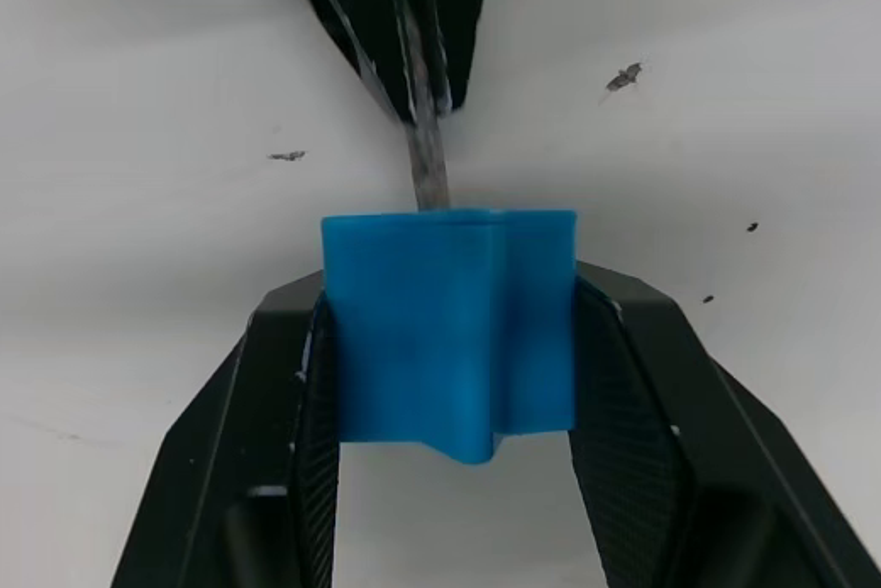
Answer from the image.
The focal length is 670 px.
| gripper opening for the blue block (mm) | 29 |
